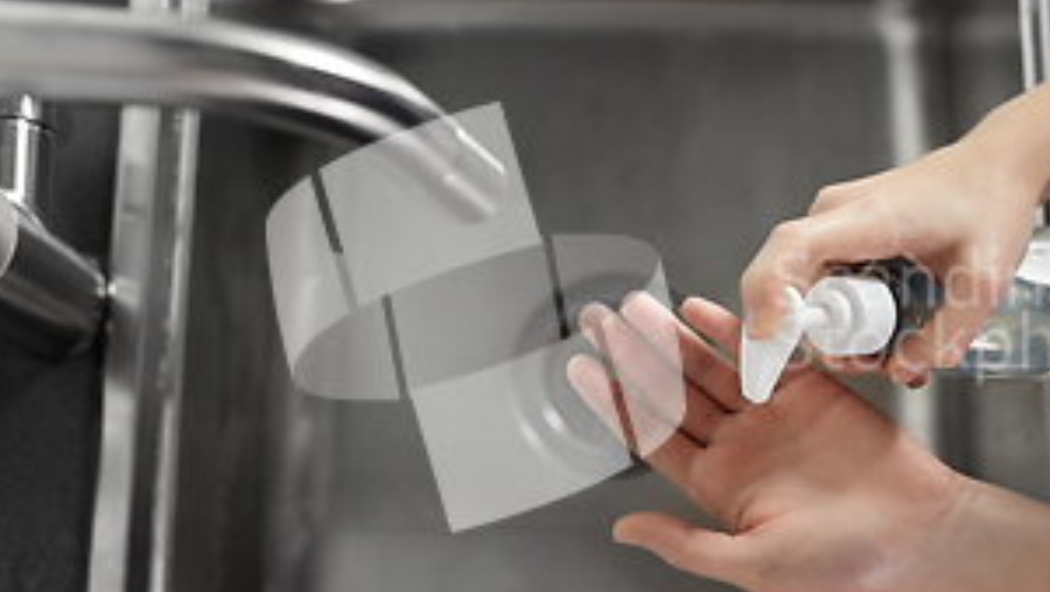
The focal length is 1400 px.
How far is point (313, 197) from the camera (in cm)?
64.1
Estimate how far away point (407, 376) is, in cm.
64.1
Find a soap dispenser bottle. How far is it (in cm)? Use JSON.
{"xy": [1016, 334], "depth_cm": 56.1}
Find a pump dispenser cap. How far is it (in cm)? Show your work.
Location: (824, 327)
Edges: (743, 373), (890, 292)
Apparent size = √((890 − 743)² + (373 − 292)²) = 168 px
Real size ≈ 5.6 cm
Distance = focal length × real size / apparent size = 1400 × 5.6 / 168 = 46.7 cm
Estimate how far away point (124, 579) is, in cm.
54.9
